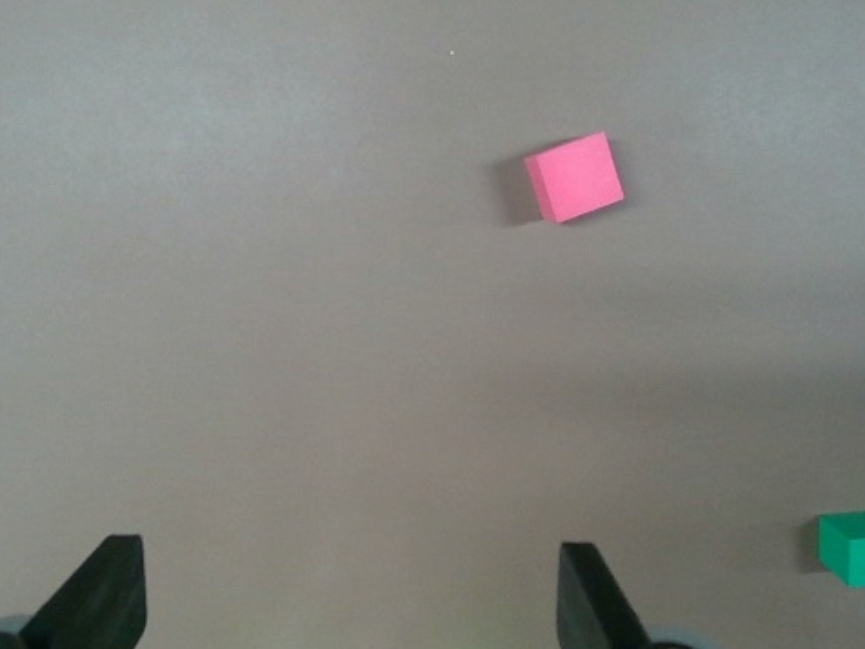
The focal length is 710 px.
Input: Would lifting the green cube at (860, 548) straight up in the picture leave it on the right side of the image?
Output: yes
Input: Reading across the image the way English is read, which one comes earlier, the pink cube at (575, 175) or the green cube at (860, 548)?
Output: the pink cube
